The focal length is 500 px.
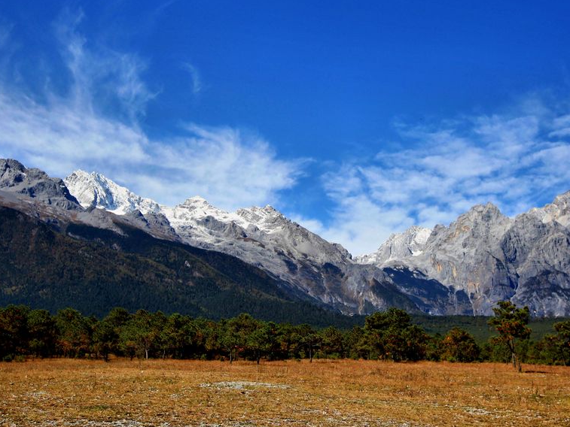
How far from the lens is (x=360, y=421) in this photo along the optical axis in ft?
59.7

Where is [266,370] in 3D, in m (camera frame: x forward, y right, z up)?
(53.31, -1.95, -16.77)

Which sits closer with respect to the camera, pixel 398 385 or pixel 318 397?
pixel 318 397

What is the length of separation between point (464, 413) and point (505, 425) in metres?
2.68

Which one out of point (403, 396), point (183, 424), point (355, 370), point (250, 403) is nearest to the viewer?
point (183, 424)

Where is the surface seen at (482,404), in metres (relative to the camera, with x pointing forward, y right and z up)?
(22.51, 9.07, -8.79)

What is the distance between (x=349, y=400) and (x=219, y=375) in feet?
67.2

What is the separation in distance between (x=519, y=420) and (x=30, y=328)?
251ft

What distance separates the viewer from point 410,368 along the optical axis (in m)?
56.2

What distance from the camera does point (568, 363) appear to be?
2918 inches

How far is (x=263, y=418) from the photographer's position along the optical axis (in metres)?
18.3

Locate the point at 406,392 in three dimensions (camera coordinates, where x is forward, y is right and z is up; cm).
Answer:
(2797, 694, -1018)

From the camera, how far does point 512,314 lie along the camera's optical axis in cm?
4965

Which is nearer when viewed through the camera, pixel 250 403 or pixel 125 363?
pixel 250 403

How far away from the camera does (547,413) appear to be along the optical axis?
65.7 ft

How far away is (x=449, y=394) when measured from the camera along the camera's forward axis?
27.2m

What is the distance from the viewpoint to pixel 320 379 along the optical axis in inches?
1514

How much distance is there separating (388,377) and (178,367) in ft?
84.6

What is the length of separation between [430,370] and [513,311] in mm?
10626

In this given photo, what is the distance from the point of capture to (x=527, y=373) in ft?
152

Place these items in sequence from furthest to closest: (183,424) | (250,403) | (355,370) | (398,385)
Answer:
(355,370)
(398,385)
(250,403)
(183,424)

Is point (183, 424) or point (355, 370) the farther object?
point (355, 370)

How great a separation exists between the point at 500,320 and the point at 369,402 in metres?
31.5
